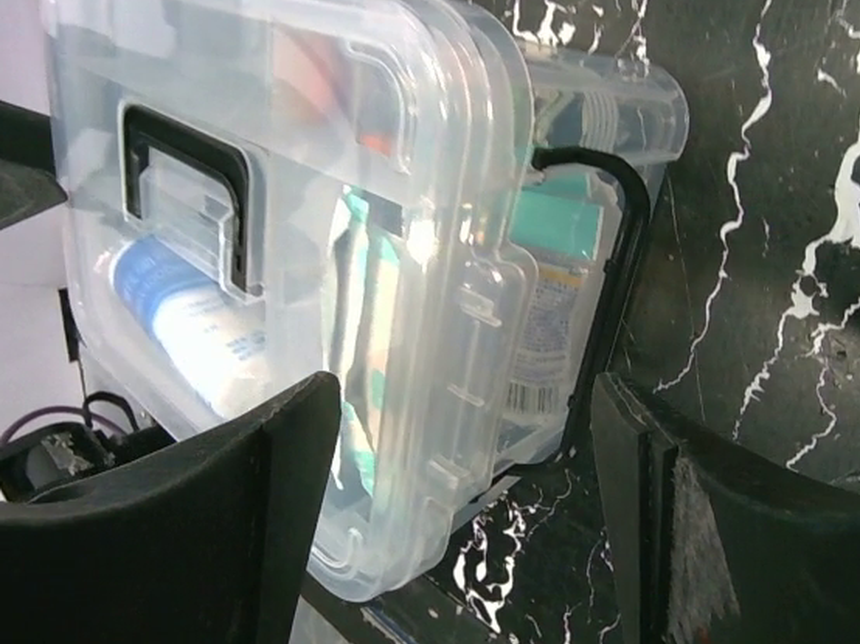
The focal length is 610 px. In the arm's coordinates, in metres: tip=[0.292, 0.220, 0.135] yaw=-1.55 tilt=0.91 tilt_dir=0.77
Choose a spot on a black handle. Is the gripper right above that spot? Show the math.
Black handle: pixel (149, 131)
Spot straight below the gripper: (475, 378)
Offset right in the picture ≈ -0.120 m
Offset up in the picture ≈ 0.060 m
Picture right, in the arm's axes = (cos(yaw), sin(yaw)) = (cos(-1.55), sin(-1.55)) = (0.021, -1.000)
Picture up, in the arm's axes = (-sin(yaw), cos(yaw)) = (1.000, 0.021)
Move = offset right * picture right + offset up * picture up = -0.120 * (0.021, -1.000) + 0.060 * (1.000, 0.021) = (0.057, 0.121) m
Target = tip + move = (0.292, 0.220) + (0.057, 0.121) = (0.349, 0.341) m
Length of the move = sqrt(0.057^2 + 0.121^2) = 0.134 m
Lined up (within 0.02 m)? 0.134 >= 0.02, so no
